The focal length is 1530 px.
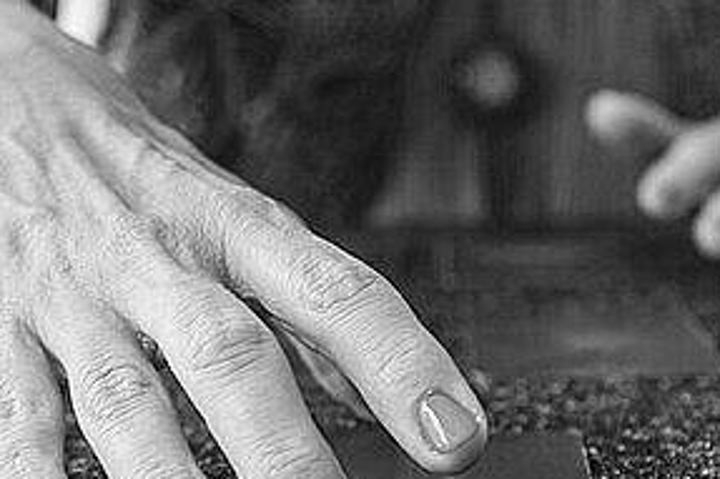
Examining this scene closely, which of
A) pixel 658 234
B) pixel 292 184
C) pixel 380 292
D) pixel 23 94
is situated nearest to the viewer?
pixel 380 292

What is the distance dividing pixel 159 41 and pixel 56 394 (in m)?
0.55

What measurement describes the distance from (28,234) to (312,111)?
0.50m

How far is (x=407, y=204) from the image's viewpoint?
1.00m

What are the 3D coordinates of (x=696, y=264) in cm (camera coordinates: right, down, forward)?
(16, 1, 71)

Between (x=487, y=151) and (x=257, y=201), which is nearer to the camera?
(x=257, y=201)

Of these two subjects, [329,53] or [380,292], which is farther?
[329,53]

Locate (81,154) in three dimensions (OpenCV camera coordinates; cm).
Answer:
(-8, -3, 47)

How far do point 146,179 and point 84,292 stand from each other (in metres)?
0.05

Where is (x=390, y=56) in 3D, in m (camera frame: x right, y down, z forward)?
(0.02, -0.11, 0.93)

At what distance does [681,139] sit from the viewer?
0.77m

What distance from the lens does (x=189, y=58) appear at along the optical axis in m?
0.93

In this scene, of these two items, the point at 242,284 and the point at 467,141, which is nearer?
the point at 242,284

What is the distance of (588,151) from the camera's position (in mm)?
1004

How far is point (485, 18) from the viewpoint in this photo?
0.97 meters

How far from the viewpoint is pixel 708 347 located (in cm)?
55

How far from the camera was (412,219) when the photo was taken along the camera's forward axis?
994mm

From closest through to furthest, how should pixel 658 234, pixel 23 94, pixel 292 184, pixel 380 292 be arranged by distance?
1. pixel 380 292
2. pixel 23 94
3. pixel 658 234
4. pixel 292 184

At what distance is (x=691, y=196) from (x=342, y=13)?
0.86 feet

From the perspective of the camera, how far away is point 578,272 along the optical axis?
698 millimetres

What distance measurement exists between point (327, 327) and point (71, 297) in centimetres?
7

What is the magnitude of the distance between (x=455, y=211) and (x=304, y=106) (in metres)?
0.13

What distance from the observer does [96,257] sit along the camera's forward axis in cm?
43
